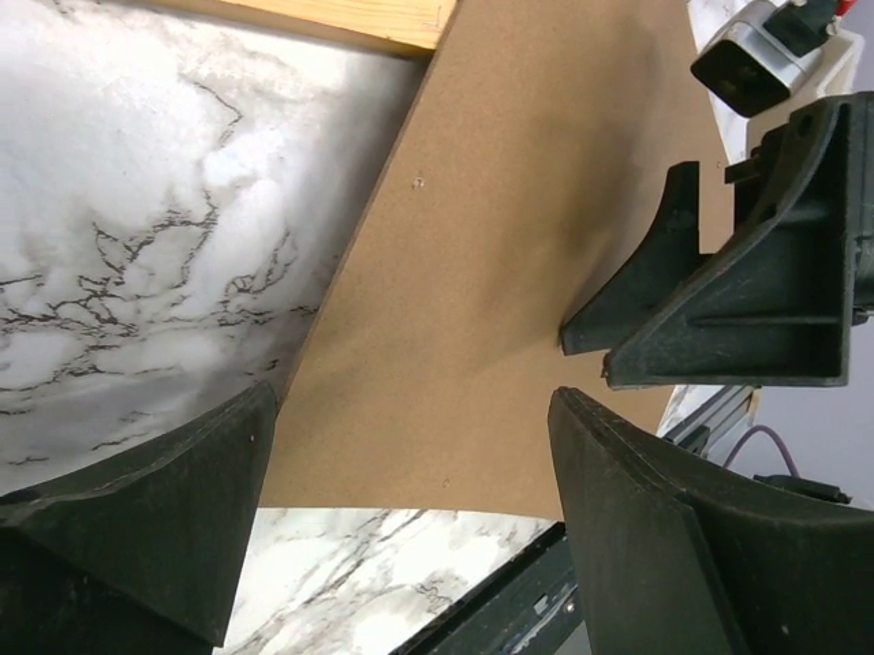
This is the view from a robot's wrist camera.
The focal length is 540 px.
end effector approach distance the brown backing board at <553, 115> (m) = 0.138
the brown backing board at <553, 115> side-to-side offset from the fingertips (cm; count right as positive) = 5.5
